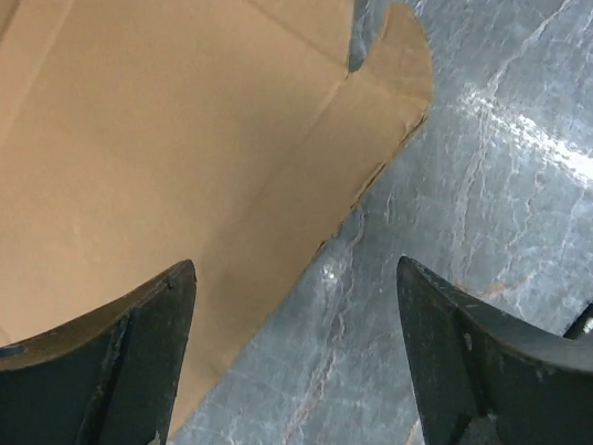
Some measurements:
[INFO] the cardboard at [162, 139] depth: 19.0 cm.
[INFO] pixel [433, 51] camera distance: 15.9 cm.
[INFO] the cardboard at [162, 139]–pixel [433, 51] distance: 11.7 cm.
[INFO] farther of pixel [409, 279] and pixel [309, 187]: Pixel [309, 187].
